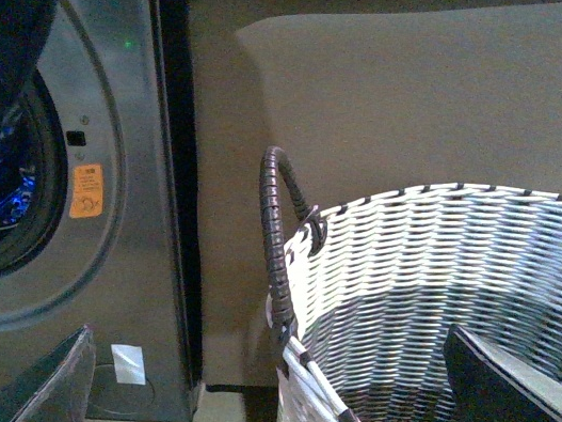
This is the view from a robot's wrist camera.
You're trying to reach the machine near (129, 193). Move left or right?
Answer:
Pretty sure it's left.
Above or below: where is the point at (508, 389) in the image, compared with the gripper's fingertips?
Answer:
In the image, the point at (508, 389) is below the gripper's fingertips.
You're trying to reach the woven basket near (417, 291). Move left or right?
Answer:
Pretty sure it's right.
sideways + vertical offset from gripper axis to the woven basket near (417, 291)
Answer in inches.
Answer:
Shift 8.2 inches right and 8.6 inches down.
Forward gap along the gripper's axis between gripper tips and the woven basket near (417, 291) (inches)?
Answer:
Something like 12.2 inches.
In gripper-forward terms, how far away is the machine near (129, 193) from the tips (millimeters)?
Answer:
340 millimeters in the pointing direction.
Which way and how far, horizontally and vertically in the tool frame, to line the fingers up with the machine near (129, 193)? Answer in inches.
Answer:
Move the gripper 4.4 inches left and 4.4 inches down.
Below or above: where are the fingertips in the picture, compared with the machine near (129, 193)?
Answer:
The fingertips appear below the machine near (129, 193) in the picture.
